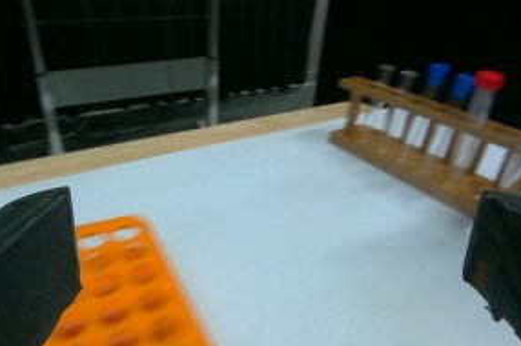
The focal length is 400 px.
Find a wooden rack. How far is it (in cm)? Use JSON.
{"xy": [454, 184], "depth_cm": 41.8}
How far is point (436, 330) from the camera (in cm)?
26.9
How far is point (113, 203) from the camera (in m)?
0.388
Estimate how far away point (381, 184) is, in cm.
44.2
